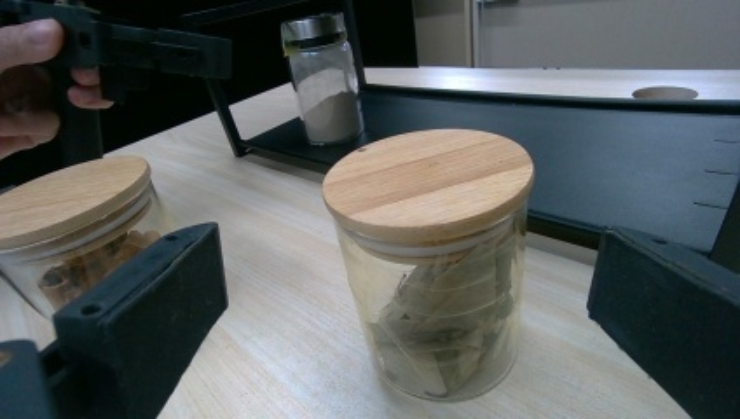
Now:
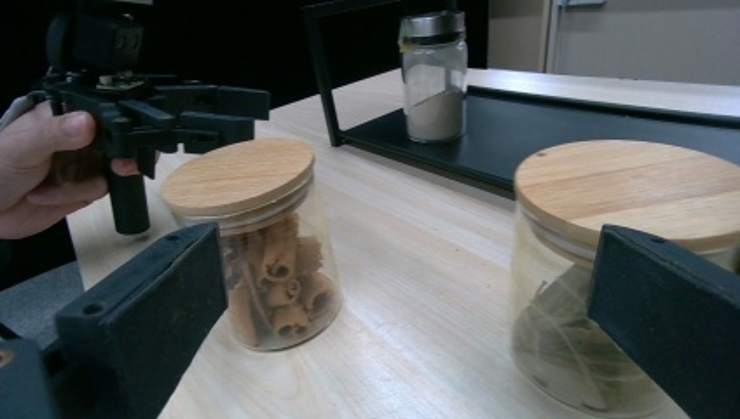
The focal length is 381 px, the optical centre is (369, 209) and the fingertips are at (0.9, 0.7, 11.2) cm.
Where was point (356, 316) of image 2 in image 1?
[226, 331]
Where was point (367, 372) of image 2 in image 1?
[225, 389]
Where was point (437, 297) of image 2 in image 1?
[312, 301]
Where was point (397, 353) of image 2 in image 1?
[258, 365]
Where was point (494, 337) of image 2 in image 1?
[356, 336]
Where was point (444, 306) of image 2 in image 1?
[314, 310]
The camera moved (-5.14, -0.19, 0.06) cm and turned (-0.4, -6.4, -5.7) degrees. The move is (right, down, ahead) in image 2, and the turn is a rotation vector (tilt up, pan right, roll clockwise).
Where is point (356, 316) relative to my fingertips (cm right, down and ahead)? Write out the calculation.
Same point in image 1: (226, 331)
Lens distortion: small
Without the rotation = (226, 331) rotated by (0.4, 6.4, 5.7) degrees = (262, 312)
Disparity in x = 262 - 356 = -94 px
Pixels from centre = 262 - 369 = -107 px
Depth = (focal length × move right - pixels from centre × move ahead) / disparity = (381 × (-5.14) - (-107) × 0.06) / (-94) = (-1958.34 - (-6.42)) / (-94) = -1951.92 / (-94) = 20.8 cm
Right of the camera = (x - centre x) × depth / focal length = (356 - 369) × 20.8 / 381 = -0.7 cm
Down from the camera = (y - centre y) × depth / focal length = (316 - 209) × 20.8 / 381 = 5.8 cm
From the fingertips = (right, down, depth) - fingertips = (-0.7, 5.8, 20.8) - (0.9, 0.7, 11.2) = (-1.6, 5.1, 9.6) cm
Between the fingers? no
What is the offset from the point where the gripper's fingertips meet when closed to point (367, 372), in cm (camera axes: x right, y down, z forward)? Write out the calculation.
Same point in image 1: (225, 389)
Lens distortion: small
Without the rotation = (225, 389) rotated by (0.4, 6.4, 5.7) degrees = (256, 367)
Disparity in x = 256 - 367 = -111 px
Pixels from centre = 256 - 369 = -113 px
Depth = (focal length × move right - pixels from centre × move ahead) / disparity = (381 × (-5.14) - (-113) × 0.06) / (-111) = (-1958.34 - (-6.78)) / (-111) = -1951.56 / (-111) = 17.6 cm
Right of the camera = (x - centre x) × depth / focal length = (367 - 369) × 17.6 / 381 = -0.1 cm
Down from the camera = (y - centre y) × depth / focal length = (372 - 209) × 17.6 / 381 = 7.5 cm
From the fingertips = (right, down, depth) - fingertips = (-0.1, 7.5, 17.6) - (0.9, 0.7, 11.2) = (-1.0, 6.8, 6.4) cm
Between the fingers? no
